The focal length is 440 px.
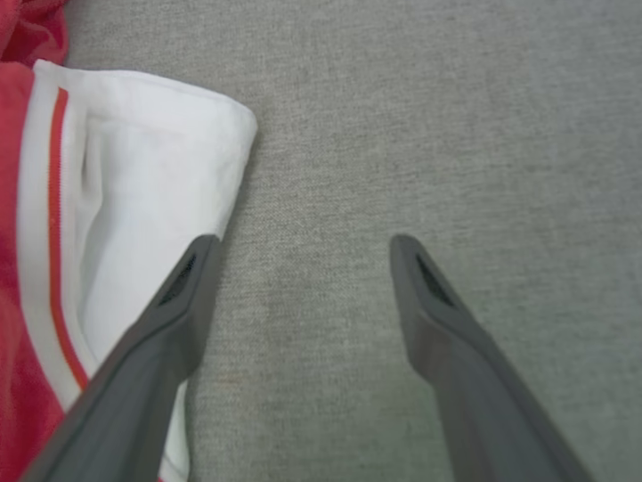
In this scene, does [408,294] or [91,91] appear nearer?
[408,294]

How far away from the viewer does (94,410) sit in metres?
0.066

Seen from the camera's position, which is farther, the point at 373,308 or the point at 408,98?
the point at 408,98

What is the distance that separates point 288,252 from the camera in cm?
15.1

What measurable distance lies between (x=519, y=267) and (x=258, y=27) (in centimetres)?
14.1

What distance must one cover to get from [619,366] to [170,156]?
0.157 metres

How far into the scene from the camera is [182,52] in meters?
0.184

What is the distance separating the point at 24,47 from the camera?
18.0 cm

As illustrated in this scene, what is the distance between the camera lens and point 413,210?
150 mm

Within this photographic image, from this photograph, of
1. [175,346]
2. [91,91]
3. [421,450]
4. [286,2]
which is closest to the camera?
[175,346]

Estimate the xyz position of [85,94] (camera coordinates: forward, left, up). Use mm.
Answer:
(157, 89, 55)

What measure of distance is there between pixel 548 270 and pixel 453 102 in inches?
2.65

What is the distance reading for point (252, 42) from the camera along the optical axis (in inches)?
7.09

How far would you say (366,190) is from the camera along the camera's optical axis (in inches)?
6.06

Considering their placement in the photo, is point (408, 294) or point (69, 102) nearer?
point (408, 294)

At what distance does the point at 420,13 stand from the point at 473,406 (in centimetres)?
15.9

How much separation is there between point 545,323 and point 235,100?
13.5 cm

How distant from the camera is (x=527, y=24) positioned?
16.8 cm

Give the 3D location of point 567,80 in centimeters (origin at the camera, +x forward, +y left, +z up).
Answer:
(15.8, -8.9, 5.8)

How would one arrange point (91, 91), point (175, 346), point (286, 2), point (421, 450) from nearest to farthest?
point (175, 346)
point (421, 450)
point (91, 91)
point (286, 2)

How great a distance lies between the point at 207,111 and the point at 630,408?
0.530 ft

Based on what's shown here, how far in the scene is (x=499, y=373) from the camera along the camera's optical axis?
0.074 metres

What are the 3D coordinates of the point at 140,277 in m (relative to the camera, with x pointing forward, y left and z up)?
(0.145, 0.061, -0.012)
